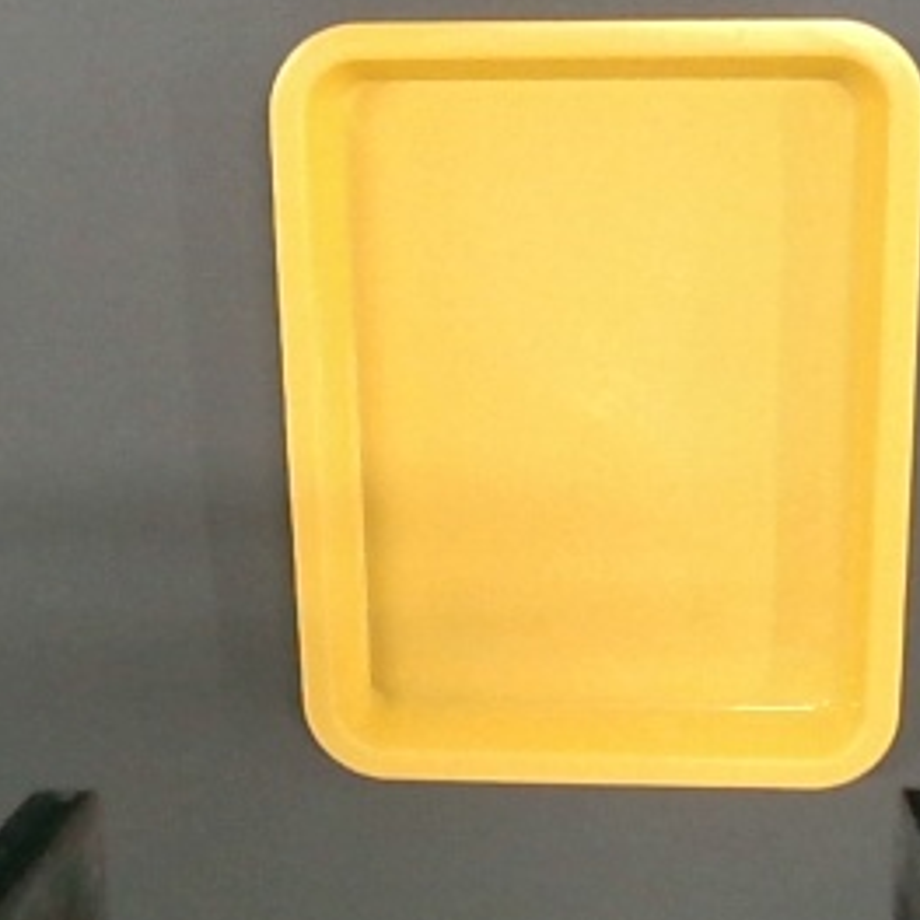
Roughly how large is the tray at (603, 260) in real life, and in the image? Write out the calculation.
Real size ≈ 33.3 cm
Edges: (599, 26), (599, 781)
Size in the image = 781 - 26 = 755 px
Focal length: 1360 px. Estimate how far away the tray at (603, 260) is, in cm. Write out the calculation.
Distance from the camera = focal length * real size / size in the image = 1360 * 33.3 / 755 = 60.0 cm
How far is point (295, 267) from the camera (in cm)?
56.4
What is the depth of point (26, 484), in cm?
63.0
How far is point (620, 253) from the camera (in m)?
0.584
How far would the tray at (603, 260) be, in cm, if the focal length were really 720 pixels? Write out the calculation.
Distance from the camera = focal length * real size / size in the image = 720 * 33.3 / 755 = 31.8 cm
